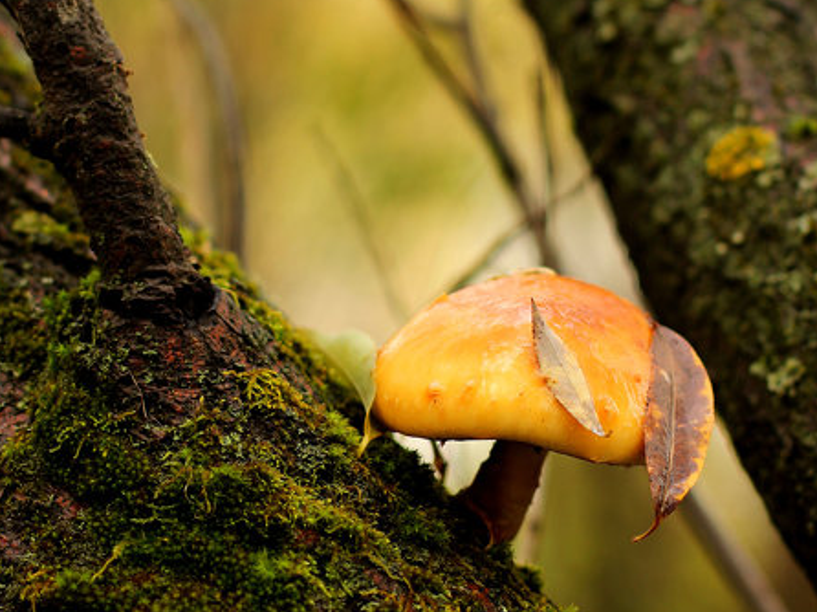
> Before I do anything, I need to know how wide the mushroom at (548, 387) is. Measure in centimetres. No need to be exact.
roughly 6 centimetres
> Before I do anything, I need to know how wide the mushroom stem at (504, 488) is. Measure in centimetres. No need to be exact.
roughly 1 centimetre
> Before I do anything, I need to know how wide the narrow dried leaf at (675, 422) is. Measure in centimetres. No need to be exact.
roughly 1 centimetre
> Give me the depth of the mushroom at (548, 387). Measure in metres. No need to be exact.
It's roughly 0.24 metres from the lens.
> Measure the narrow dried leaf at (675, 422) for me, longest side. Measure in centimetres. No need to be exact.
I'd say 4 centimetres.
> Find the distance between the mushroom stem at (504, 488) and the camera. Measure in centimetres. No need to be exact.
That's 26 centimetres.
